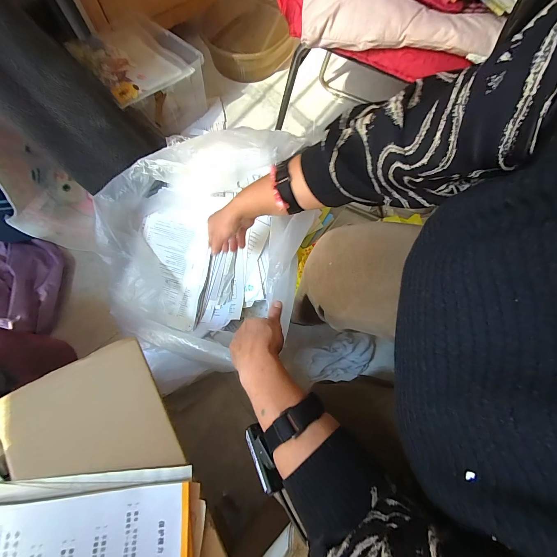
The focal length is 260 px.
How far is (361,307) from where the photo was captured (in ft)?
1.054

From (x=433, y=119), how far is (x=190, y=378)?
68.6cm

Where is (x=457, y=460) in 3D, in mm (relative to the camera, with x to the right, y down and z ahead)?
(117, 118, 171)

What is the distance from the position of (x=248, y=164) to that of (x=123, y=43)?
675 millimetres

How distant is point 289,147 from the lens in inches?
21.25

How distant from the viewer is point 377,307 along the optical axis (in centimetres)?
31.6

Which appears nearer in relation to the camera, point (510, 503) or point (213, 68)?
point (510, 503)

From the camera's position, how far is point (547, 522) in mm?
120

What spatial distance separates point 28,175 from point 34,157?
0.052 metres

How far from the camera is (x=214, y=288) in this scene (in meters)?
0.682

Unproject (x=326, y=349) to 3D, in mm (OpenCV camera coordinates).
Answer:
(136, 200, 742)

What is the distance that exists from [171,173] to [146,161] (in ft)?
0.178

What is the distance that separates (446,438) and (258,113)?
1169mm

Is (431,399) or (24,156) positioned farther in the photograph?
(24,156)

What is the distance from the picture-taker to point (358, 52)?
469 millimetres

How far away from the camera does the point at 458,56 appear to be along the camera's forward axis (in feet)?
1.488

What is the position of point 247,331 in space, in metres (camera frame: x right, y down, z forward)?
(-0.044, 0.075, 0.369)

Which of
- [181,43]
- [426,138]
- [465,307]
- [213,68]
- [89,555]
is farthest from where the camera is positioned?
[213,68]

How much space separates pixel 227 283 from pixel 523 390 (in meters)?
0.604

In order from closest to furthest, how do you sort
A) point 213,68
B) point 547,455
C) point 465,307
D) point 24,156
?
point 547,455
point 465,307
point 24,156
point 213,68

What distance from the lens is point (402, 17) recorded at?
43.3cm

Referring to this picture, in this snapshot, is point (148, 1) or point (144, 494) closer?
point (144, 494)

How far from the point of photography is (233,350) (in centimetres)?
37.3
